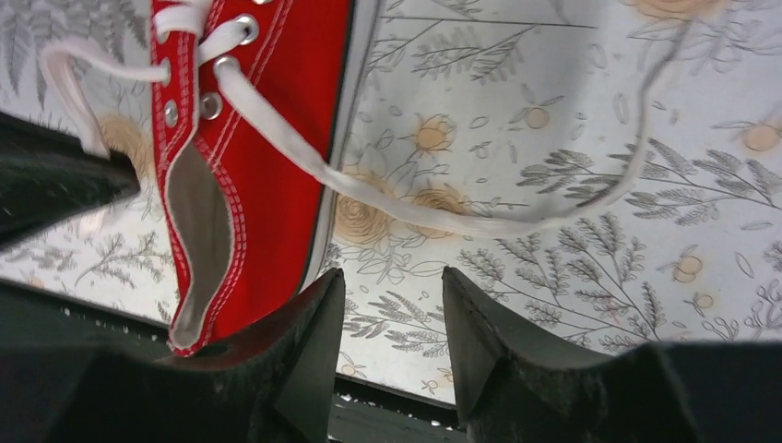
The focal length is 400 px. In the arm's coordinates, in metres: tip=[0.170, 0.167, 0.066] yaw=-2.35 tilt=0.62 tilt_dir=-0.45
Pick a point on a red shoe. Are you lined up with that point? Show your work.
Red shoe: at (248, 207)
Where the gripper would land, going straight down: (421, 227)
Gap right in the picture ≈ -0.061 m
Gap up in the picture ≈ 0.022 m
Picture right, in the arm's axes = (cos(yaw), sin(yaw)) = (cos(-2.35), sin(-2.35)) = (-0.703, -0.711)
Picture up, in the arm's axes = (-sin(yaw), cos(yaw)) = (0.711, -0.703)
Move = gap right × picture right + gap up × picture up = -0.061 × (-0.703, -0.711) + 0.022 × (0.711, -0.703) = (0.059, 0.028) m
Target = tip + move = (0.170, 0.167) + (0.059, 0.028) = (0.229, 0.195) m
Length of the move = √(0.059² + 0.028²) = 0.065 m
Lined up (within 0.02 m)? 0.065 ≥ 0.02, so no
